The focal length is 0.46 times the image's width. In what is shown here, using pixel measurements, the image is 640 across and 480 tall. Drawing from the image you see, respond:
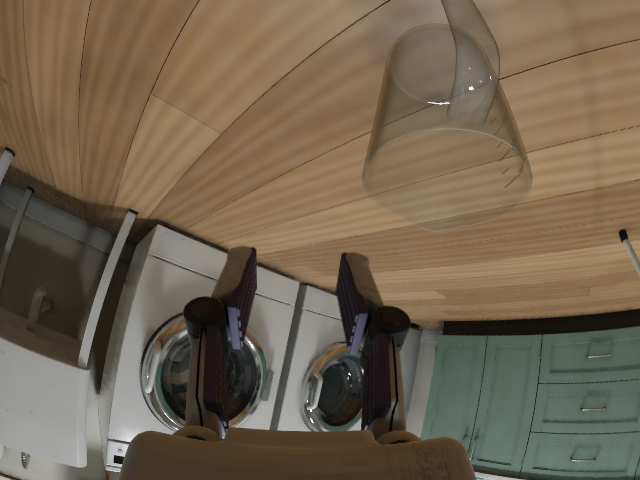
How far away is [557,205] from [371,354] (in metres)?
0.481

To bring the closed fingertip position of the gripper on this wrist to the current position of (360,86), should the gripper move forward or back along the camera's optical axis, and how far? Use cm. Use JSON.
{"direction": "forward", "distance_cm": 15.3}

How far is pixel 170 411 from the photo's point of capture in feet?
2.359

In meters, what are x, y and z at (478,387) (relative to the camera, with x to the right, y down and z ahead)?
(0.805, 0.749, 1.231)

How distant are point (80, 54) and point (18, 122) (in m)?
0.412

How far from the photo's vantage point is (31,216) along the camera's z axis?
0.902m

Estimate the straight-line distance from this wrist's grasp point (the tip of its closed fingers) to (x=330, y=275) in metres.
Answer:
0.932

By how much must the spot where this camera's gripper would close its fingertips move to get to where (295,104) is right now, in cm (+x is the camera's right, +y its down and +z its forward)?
(-1.9, -18.5, 19.7)

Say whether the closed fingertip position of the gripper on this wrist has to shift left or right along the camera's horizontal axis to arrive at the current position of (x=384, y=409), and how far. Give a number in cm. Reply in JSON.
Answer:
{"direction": "right", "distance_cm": 2.8}

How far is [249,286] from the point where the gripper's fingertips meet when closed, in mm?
22

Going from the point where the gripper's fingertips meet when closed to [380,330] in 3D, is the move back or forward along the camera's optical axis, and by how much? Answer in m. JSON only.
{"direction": "back", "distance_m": 0.037}

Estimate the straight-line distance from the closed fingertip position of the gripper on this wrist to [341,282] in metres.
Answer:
0.021

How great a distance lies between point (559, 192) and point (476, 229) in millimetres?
193

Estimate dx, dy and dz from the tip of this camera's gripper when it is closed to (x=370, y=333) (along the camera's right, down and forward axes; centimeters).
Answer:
(2.9, 1.2, -3.2)

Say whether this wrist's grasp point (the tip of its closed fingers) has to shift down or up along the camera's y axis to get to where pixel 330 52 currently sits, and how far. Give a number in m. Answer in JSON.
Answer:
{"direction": "up", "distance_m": 0.206}

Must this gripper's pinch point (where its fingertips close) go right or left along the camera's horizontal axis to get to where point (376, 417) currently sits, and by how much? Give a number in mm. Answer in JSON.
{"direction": "right", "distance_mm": 26}

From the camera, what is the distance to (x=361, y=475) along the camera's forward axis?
4.1 cm

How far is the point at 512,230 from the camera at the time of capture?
493 mm

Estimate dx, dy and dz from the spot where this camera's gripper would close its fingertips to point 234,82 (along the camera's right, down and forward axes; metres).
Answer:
(-0.091, -0.208, 0.174)

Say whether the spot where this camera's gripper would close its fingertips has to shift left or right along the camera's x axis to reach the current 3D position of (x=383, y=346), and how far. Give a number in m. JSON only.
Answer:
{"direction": "right", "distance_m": 0.031}
